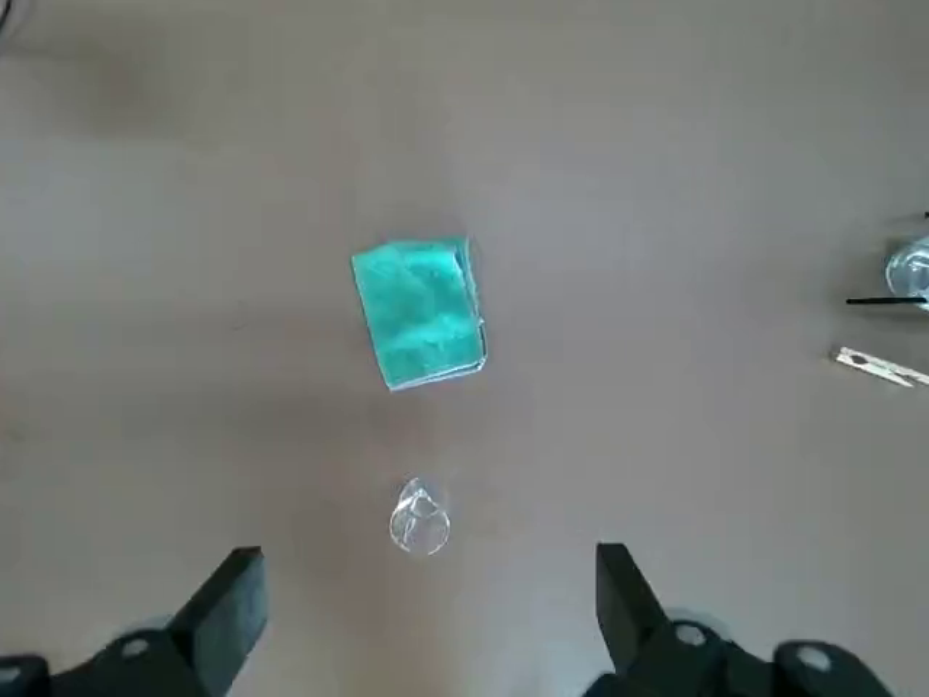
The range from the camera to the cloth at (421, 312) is 0.580 meters.
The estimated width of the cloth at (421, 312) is 0.119 meters.
